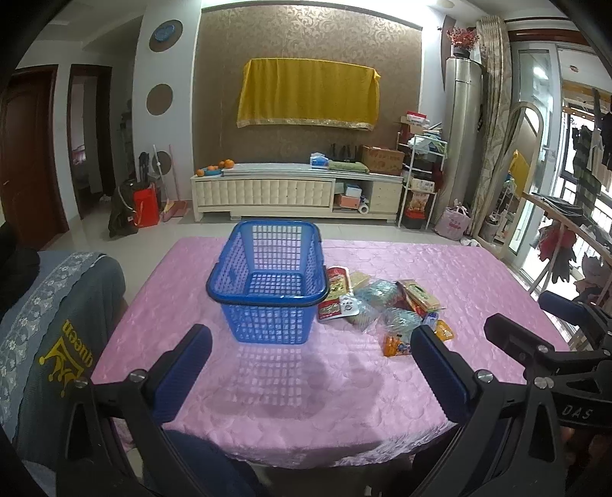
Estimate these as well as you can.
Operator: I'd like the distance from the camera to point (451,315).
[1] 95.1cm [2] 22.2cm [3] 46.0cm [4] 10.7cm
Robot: 3
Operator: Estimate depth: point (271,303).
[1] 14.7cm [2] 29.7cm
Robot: 2
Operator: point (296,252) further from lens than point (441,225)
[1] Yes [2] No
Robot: 2
